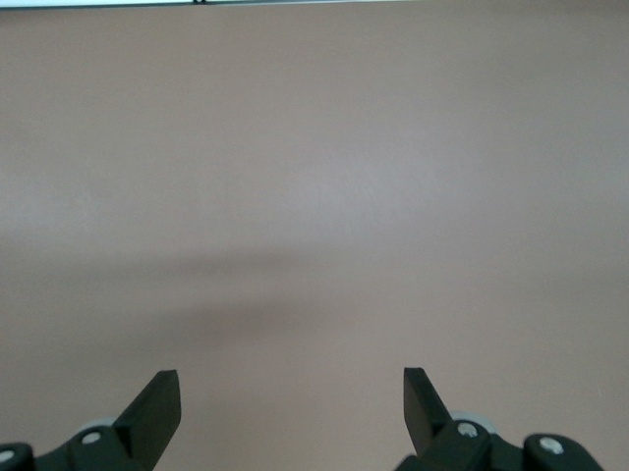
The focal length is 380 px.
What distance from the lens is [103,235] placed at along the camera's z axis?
53.1 cm

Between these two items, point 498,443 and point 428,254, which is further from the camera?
point 428,254

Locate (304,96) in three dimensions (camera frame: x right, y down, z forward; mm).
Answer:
(-18, -195, 526)

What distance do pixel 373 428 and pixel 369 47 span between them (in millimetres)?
545

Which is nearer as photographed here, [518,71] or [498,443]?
[498,443]

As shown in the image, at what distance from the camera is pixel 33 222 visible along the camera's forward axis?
0.528m

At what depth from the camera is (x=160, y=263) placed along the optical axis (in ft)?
1.756

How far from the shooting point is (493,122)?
20.98 inches

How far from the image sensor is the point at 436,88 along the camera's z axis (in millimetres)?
529

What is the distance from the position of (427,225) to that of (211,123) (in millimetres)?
333

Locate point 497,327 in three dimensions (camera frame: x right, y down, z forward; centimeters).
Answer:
(26.2, 13.1, 54.8)

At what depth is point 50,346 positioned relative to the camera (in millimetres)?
538

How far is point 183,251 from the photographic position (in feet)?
1.755

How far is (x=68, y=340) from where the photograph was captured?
53.8 cm

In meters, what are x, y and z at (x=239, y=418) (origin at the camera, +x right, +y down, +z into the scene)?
(-0.113, 0.264, 0.549)

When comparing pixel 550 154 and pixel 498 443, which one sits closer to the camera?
pixel 498 443

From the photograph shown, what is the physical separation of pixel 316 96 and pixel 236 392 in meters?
0.436

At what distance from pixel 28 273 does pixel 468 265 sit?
24.55 inches

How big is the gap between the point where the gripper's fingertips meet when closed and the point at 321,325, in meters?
0.386

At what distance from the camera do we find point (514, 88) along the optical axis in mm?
531

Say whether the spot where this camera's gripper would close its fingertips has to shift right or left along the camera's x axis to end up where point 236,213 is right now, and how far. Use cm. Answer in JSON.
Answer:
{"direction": "left", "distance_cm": 10.2}

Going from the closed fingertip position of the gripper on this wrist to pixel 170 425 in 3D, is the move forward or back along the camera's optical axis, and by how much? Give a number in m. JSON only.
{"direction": "back", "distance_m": 0.023}

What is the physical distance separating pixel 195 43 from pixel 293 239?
30.3 centimetres

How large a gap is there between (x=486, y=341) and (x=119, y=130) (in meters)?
0.601

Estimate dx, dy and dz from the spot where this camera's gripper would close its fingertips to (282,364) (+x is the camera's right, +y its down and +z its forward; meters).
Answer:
(-0.039, 0.124, 0.383)
